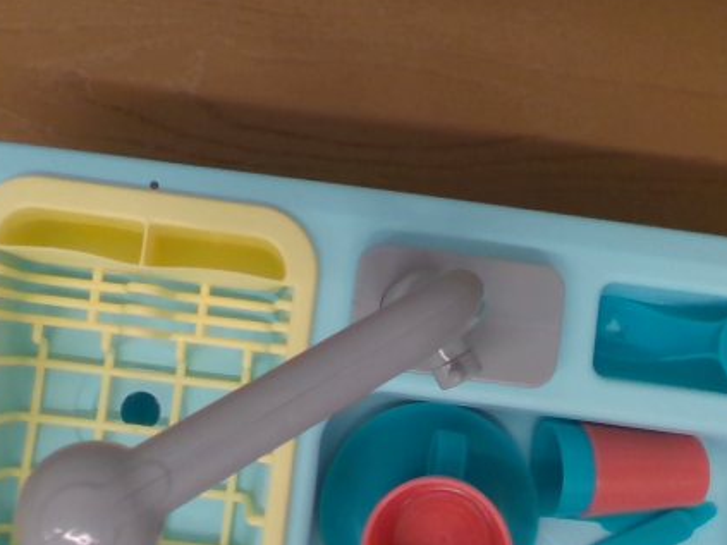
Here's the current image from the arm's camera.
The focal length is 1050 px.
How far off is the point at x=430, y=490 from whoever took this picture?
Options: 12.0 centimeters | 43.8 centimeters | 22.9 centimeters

43.8 centimeters

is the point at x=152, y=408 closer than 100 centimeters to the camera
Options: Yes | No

Yes

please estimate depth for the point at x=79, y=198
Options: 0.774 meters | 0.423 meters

0.423 meters

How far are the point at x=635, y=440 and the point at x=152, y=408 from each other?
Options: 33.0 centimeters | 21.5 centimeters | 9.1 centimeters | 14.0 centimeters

21.5 centimeters

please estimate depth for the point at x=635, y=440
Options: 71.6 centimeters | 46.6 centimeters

46.6 centimeters

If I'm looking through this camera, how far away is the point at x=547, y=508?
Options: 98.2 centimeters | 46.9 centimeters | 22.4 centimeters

46.9 centimeters

